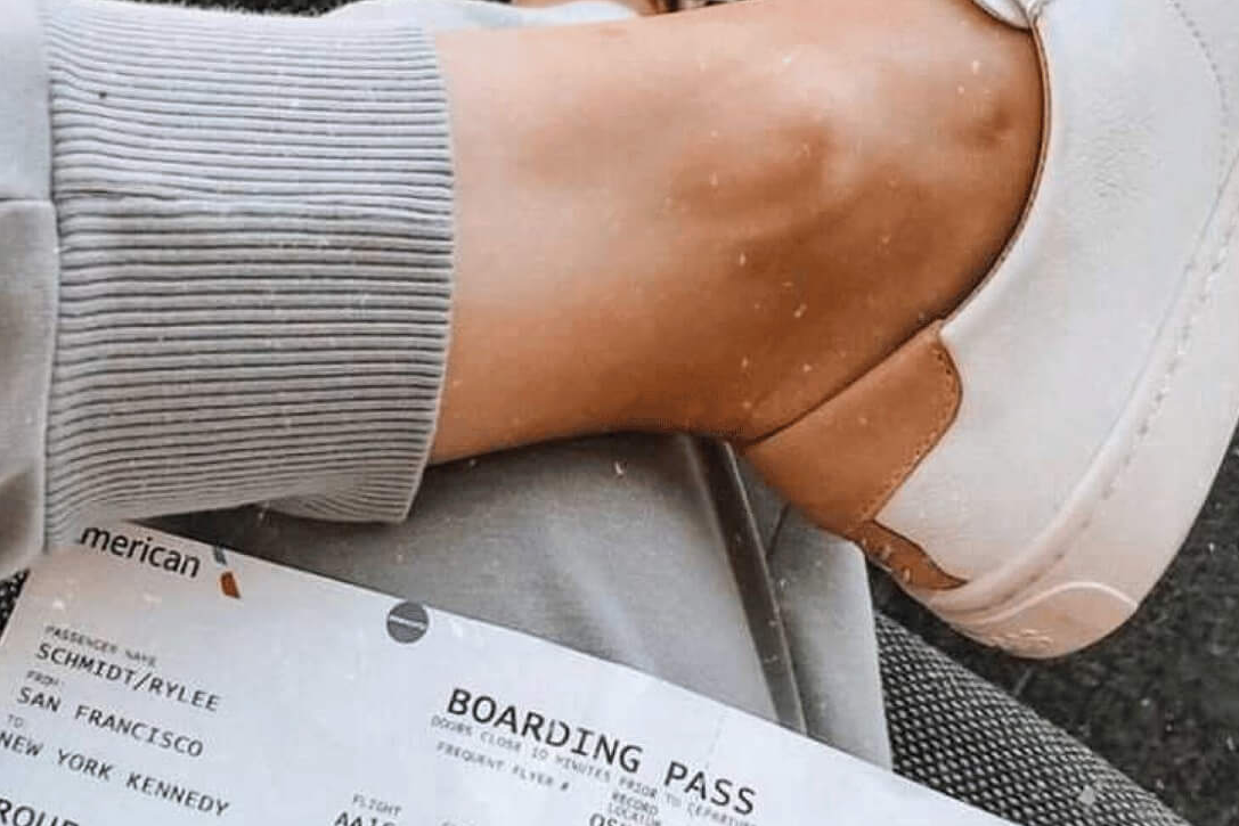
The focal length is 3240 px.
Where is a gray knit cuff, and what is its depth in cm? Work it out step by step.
Position in the image: (244, 259)
Edge pixels: (239, 17), (244, 500)
Size in pixels = √((244 - 239)² + (500 - 17)²) = 483 px
True size ≈ 9.2 cm
Distance from the camera = focal length · true size / size in pixels = 3240 · 9.2 / 483 = 61.7 cm
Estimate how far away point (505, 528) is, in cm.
66.4
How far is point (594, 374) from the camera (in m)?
0.653
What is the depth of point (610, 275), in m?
0.650
